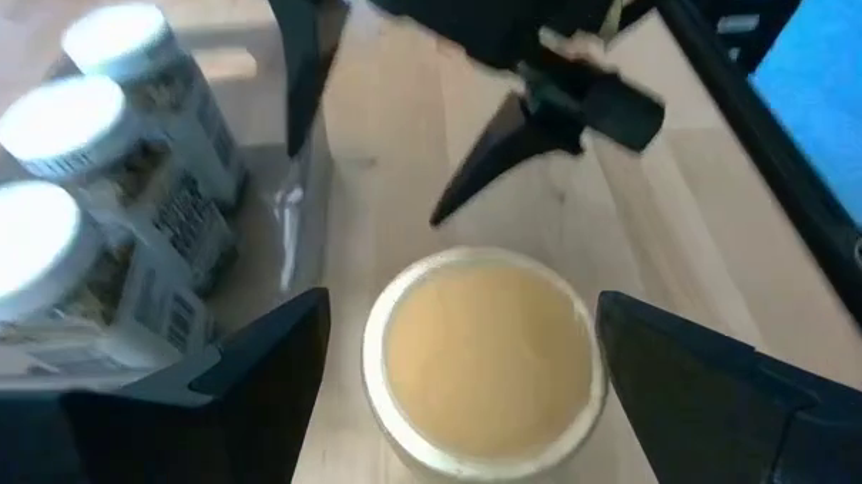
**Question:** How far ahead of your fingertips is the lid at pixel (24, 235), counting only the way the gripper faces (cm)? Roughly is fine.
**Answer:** 3 centimeters.

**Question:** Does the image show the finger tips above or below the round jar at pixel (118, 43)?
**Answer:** Below.

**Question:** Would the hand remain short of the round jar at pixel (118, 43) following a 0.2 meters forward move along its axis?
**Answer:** No.

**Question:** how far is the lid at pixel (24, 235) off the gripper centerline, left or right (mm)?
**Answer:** 127 millimeters left.

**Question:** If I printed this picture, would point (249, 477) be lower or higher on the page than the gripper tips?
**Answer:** Lower.

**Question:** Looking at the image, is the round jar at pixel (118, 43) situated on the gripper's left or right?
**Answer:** Left.

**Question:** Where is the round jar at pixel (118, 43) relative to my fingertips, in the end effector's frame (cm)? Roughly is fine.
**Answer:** 14 centimeters left; 7 centimeters up; 12 centimeters forward.

